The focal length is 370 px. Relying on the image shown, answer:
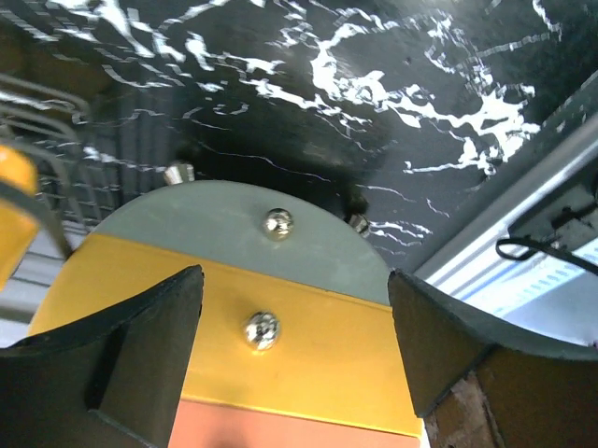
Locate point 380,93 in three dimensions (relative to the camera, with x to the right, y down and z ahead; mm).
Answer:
(52, -86, 233)

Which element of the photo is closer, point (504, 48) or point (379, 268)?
point (504, 48)

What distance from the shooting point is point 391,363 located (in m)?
0.226

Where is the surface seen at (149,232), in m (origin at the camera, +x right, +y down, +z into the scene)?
(-0.093, 0.003, 0.223)

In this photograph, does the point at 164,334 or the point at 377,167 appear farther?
the point at 377,167

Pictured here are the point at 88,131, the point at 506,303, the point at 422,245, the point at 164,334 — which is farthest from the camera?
the point at 506,303

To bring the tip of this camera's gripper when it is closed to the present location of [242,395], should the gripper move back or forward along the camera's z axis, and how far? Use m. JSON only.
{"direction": "forward", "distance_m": 0.039}

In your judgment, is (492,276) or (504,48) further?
(492,276)

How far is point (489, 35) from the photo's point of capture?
200 millimetres

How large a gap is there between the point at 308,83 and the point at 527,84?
0.134 m

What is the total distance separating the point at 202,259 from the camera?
0.224 metres

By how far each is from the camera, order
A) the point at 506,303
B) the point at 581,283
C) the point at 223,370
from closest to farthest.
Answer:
the point at 223,370 < the point at 581,283 < the point at 506,303

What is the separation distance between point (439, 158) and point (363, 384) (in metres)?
0.169

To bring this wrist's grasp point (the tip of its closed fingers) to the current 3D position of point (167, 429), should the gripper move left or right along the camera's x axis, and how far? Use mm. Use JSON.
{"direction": "left", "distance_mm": 38}

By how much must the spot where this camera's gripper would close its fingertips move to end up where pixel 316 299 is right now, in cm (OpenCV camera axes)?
(1.2, 2.6, 8.3)

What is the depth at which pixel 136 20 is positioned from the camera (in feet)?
0.686

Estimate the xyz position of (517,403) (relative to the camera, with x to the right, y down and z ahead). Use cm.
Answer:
(3.7, 3.0, 6.2)

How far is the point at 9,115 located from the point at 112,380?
0.949ft

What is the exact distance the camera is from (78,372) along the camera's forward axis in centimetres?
6.4

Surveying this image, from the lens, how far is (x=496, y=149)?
26.1cm

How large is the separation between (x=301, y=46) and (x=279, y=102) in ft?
0.135

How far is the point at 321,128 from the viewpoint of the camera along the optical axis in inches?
10.18

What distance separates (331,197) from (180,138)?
130 millimetres

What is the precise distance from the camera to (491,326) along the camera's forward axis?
0.086 meters

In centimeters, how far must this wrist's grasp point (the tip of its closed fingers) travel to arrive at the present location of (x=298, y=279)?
9.1

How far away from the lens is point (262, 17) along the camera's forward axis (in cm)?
20.3

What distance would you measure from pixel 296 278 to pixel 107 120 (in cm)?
18.2
